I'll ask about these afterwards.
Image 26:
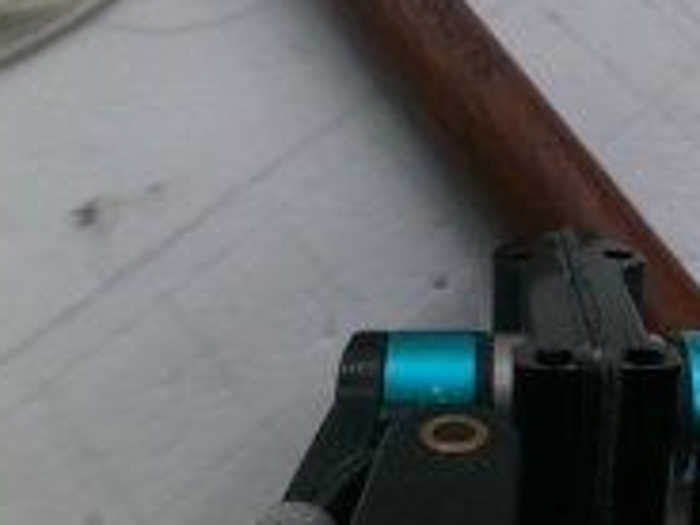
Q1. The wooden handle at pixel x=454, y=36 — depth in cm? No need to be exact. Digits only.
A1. 12

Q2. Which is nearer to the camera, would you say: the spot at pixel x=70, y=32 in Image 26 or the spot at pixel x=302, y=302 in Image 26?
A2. spot at pixel x=302, y=302 in Image 26

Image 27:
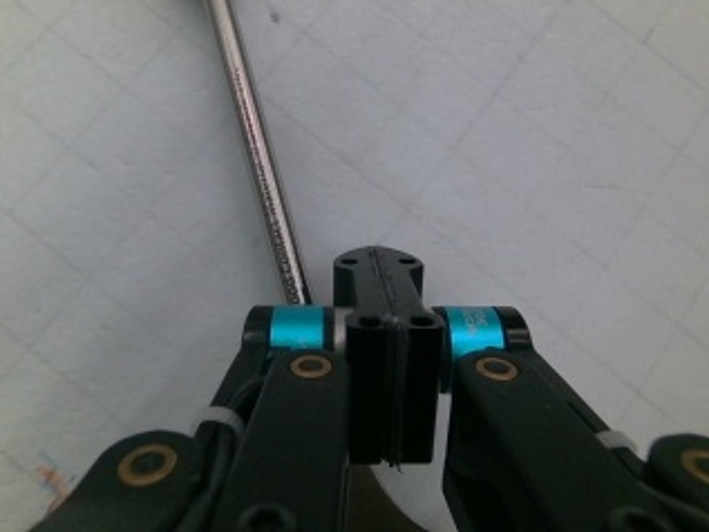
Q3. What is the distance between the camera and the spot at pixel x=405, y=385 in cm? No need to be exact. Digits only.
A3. 8

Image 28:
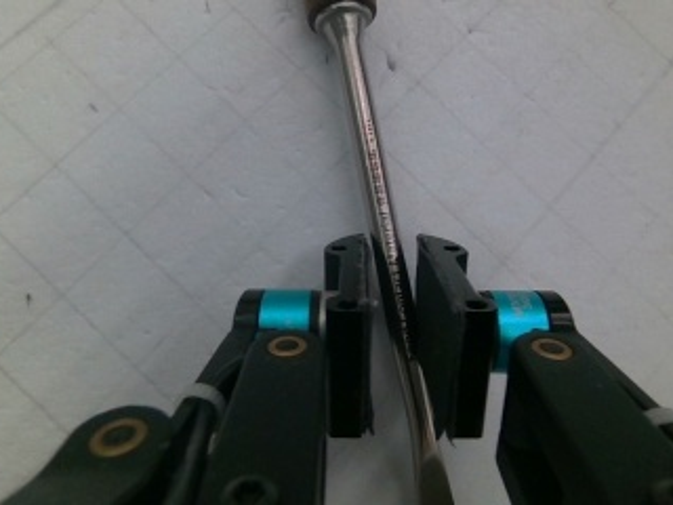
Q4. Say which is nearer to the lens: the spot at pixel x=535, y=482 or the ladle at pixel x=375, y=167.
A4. spot at pixel x=535, y=482

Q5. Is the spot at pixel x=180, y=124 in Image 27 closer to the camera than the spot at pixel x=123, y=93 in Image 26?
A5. Yes

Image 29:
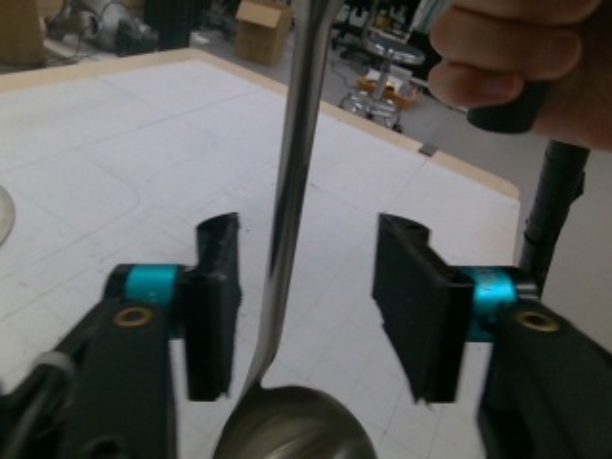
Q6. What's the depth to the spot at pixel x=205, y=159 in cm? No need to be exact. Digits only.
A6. 40

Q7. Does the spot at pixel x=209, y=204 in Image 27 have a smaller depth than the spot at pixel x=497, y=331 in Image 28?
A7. No

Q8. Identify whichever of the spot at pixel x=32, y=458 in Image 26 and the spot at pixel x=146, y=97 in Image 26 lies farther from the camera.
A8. spot at pixel x=146, y=97 in Image 26

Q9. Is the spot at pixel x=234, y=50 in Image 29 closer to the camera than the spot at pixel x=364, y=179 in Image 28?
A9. No

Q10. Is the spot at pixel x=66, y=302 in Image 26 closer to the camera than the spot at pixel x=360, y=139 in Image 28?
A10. No

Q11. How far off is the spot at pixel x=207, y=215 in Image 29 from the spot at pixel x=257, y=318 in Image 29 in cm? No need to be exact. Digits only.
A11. 11

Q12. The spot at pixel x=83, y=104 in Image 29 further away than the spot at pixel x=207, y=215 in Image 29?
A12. Yes

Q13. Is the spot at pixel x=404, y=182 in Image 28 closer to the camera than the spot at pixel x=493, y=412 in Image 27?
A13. No

